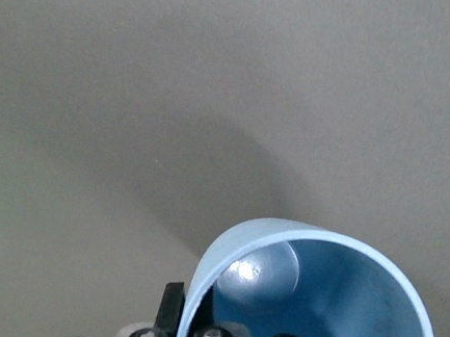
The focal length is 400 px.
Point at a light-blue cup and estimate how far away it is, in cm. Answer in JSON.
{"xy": [349, 317], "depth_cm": 17.2}
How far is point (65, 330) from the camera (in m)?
0.337
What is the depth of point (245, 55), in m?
0.222
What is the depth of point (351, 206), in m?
0.215
